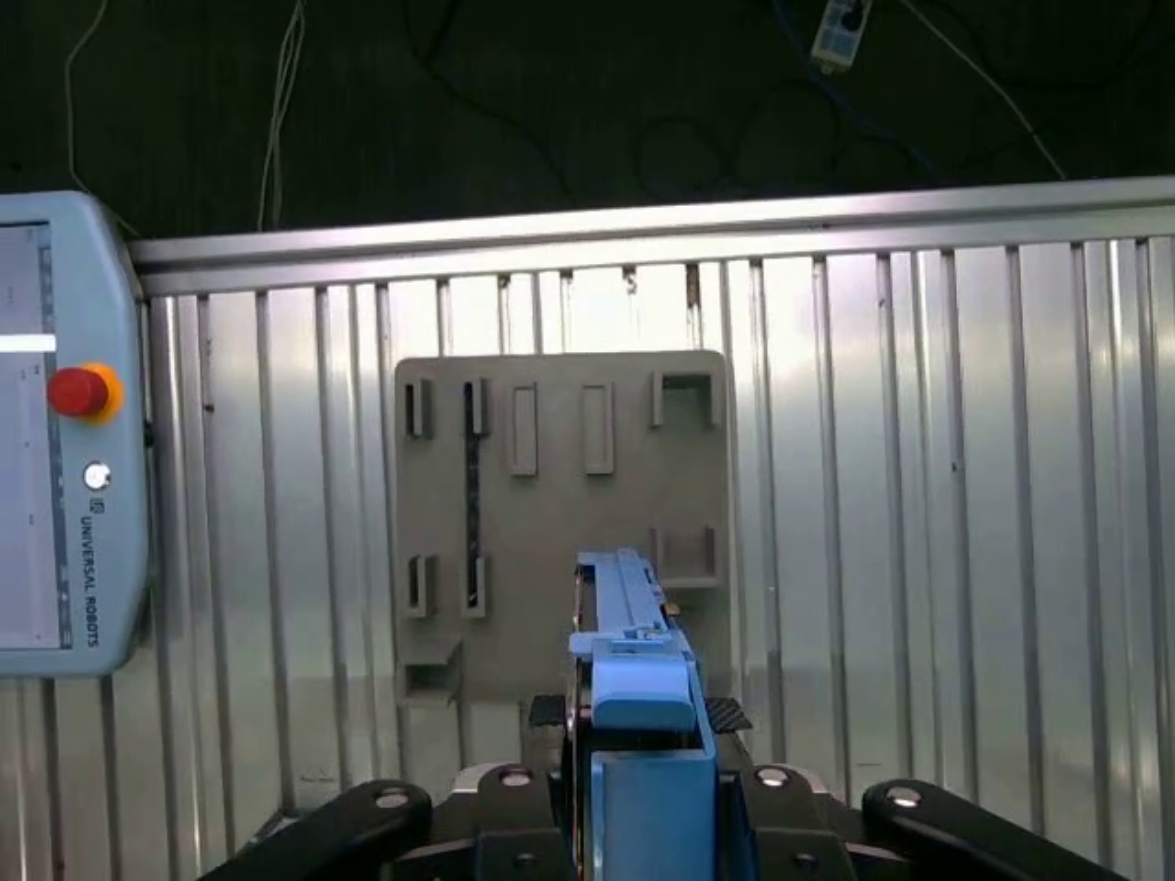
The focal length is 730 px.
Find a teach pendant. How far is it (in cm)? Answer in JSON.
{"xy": [55, 443], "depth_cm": 44.3}
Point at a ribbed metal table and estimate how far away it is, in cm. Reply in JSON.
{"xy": [918, 516], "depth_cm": 45.6}
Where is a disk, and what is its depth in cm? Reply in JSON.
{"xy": [474, 496], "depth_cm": 45.5}
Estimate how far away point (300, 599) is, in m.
0.474
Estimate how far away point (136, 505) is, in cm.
43.8
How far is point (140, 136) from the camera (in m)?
1.358
